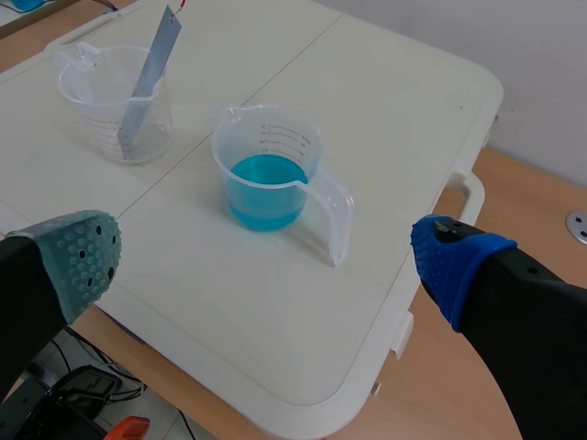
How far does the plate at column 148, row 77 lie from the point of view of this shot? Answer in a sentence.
From the viewpoint of this photo, the plate at column 148, row 77 is 33.7 cm away.
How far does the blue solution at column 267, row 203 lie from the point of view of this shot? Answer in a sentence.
From the viewpoint of this photo, the blue solution at column 267, row 203 is 30.4 cm away.
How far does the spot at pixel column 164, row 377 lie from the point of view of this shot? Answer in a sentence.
From the viewpoint of this photo, the spot at pixel column 164, row 377 is 43.6 cm away.
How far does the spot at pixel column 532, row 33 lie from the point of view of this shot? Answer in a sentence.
From the viewpoint of this photo, the spot at pixel column 532, row 33 is 57.3 cm away.
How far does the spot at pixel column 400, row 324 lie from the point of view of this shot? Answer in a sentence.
From the viewpoint of this photo, the spot at pixel column 400, row 324 is 31.4 cm away.
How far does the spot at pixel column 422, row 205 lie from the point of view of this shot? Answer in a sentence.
From the viewpoint of this photo, the spot at pixel column 422, row 205 is 38.4 cm away.
